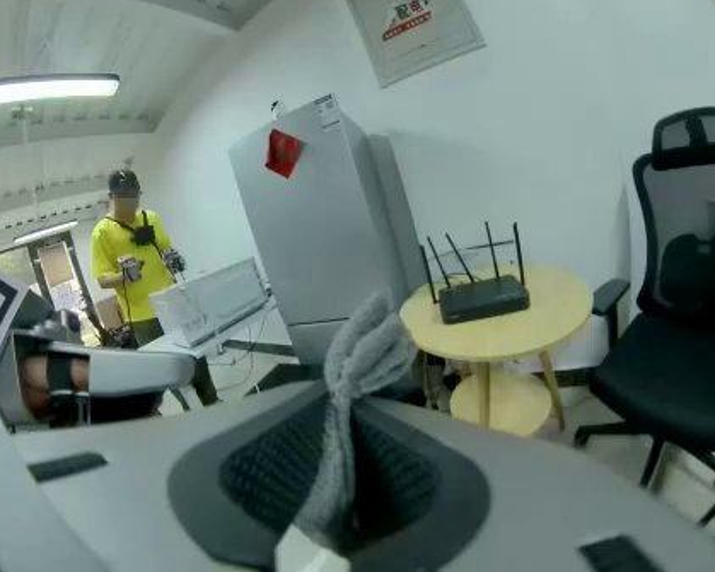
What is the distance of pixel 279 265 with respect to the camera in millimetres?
1059

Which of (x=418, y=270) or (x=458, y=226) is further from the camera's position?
(x=418, y=270)

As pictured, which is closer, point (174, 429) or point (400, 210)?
point (174, 429)

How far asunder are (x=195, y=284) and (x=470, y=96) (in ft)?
4.485

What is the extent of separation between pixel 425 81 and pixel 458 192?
1.659 feet

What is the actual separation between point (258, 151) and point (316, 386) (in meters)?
1.051

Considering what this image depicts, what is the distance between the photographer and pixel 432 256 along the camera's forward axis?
1179 millimetres

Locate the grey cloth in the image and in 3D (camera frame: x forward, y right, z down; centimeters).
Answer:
(366, 354), at (10.9, 0.4, 2.9)

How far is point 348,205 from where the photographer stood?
2.940 feet

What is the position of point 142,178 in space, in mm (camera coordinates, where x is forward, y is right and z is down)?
(2525, -2803, -1335)

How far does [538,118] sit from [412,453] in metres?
1.204

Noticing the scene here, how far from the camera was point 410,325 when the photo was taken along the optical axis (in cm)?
79.5

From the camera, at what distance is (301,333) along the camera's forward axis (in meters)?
1.153

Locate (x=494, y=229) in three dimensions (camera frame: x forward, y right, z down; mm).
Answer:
(1017, 585, -228)

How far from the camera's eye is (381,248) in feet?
3.152

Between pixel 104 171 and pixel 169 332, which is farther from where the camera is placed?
pixel 104 171

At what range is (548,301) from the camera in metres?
0.645

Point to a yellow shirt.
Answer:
(145, 253)

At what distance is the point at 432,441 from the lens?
0.070 m
